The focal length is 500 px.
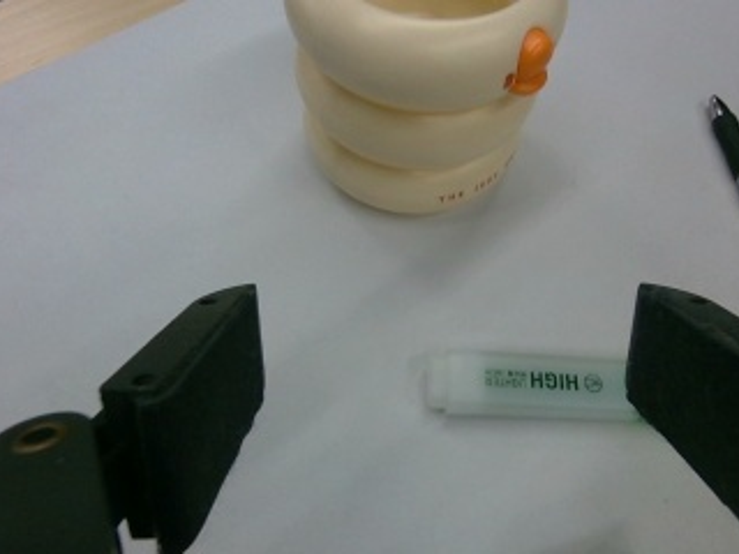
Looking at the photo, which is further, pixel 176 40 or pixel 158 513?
pixel 176 40

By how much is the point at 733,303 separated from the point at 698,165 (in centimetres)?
8.1

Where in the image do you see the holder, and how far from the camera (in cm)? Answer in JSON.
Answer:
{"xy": [426, 98], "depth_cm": 16.7}

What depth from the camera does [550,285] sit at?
0.22m

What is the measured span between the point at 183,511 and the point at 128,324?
161mm

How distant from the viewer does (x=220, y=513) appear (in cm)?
18.2

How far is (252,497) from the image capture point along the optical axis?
0.18 meters

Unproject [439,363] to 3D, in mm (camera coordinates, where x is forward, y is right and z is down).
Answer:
(195, 28, 34)

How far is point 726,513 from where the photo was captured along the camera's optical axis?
0.18m

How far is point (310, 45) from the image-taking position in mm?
172

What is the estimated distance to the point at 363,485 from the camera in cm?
18.5

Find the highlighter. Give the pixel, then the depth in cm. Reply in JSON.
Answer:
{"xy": [530, 386], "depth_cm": 18.8}

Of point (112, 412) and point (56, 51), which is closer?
point (112, 412)

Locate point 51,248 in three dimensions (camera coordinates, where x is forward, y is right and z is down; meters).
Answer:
(0.231, -0.139, -0.013)

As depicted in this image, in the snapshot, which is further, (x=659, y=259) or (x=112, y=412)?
(x=659, y=259)

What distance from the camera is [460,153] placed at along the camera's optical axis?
0.20 m

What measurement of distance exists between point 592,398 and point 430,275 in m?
0.08

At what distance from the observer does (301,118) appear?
10.47 inches

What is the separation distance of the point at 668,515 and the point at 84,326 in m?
0.24
